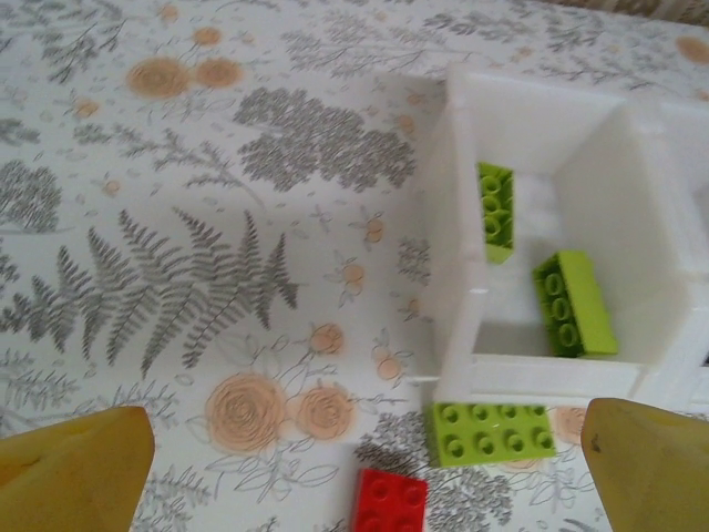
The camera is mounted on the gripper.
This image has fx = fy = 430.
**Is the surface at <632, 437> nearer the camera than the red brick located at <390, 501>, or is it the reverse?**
The surface at <632, 437>

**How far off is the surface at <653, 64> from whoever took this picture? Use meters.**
0.406 m

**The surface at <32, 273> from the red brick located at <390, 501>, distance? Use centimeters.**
22.3 cm

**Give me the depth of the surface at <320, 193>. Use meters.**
0.286 m

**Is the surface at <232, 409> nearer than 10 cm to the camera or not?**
No

